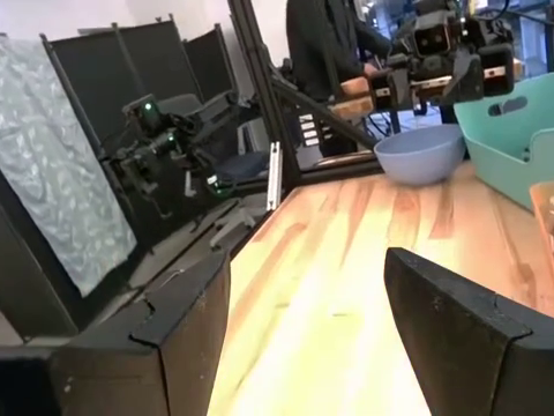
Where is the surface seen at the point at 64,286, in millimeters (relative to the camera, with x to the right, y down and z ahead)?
(-1242, 454, 2189)

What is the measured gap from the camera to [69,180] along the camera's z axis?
2.405 m

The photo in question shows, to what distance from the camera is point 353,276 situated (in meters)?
0.445

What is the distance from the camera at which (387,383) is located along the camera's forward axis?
0.971 ft

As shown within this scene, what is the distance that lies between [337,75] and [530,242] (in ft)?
5.375

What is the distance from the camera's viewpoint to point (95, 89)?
278.0cm

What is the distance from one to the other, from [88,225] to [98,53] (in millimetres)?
1351

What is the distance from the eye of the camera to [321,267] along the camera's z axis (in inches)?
19.16

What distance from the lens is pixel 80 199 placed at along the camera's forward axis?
2457mm

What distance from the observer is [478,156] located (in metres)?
0.537

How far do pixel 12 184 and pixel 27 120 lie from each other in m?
0.424

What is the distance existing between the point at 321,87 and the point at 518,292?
67.06 inches

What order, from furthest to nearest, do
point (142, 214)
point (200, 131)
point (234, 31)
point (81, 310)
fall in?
point (142, 214), point (81, 310), point (200, 131), point (234, 31)

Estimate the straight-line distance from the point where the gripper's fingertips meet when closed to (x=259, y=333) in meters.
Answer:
0.318

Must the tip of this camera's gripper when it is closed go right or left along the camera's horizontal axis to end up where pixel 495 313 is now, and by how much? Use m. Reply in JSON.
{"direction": "right", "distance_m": 0.028}

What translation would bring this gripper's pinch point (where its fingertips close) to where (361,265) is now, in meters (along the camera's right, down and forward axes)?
(0.093, 0.053, 0.354)

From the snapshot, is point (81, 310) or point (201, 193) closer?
point (201, 193)

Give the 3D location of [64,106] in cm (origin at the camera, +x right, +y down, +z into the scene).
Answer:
(-141.9, -67.3, 249.0)

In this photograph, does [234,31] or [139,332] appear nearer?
[139,332]

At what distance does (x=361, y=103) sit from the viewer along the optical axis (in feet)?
5.458

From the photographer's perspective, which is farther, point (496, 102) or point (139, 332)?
point (496, 102)

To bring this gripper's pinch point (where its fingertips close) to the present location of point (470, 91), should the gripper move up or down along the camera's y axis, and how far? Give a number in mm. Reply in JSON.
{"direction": "up", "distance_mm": 167}

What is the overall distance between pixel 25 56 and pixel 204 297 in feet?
9.302

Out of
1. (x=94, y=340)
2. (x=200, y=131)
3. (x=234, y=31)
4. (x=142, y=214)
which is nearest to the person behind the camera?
(x=94, y=340)

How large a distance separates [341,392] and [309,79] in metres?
1.793

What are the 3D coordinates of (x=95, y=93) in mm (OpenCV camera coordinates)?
(-1350, -853, 2777)

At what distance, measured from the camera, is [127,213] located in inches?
114.12
